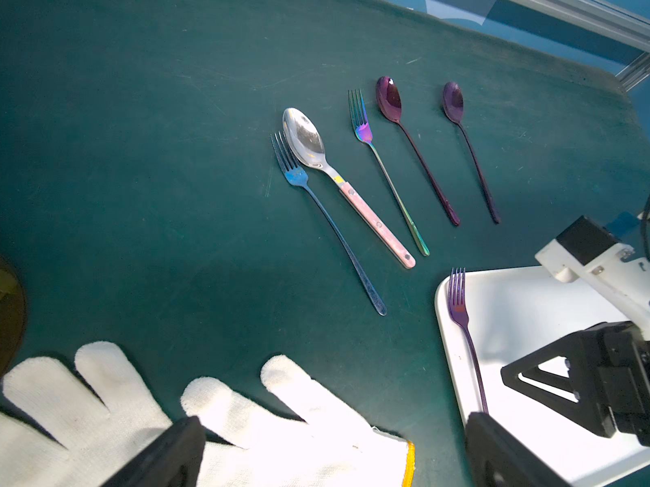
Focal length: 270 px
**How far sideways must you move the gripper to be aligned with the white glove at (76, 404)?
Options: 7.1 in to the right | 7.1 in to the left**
7.1 in to the left

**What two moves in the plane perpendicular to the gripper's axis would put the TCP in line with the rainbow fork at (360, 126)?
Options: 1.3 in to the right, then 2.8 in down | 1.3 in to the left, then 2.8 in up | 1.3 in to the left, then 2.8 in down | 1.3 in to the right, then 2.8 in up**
1.3 in to the right, then 2.8 in up

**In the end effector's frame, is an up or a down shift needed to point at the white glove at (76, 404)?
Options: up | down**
down

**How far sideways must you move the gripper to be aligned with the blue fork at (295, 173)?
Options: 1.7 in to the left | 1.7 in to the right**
1.7 in to the left

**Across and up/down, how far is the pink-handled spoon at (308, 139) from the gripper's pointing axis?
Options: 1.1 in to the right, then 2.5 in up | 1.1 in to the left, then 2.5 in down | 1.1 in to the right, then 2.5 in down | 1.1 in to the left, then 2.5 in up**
1.1 in to the left, then 2.5 in up

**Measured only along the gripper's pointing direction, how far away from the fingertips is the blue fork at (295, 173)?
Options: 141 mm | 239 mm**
239 mm

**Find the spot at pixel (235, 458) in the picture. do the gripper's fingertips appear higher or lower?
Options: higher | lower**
higher

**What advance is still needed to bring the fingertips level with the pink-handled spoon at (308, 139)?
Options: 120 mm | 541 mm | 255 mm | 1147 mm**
255 mm

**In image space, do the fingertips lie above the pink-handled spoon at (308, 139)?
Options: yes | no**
no

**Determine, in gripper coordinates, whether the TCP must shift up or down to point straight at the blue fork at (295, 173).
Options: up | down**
up

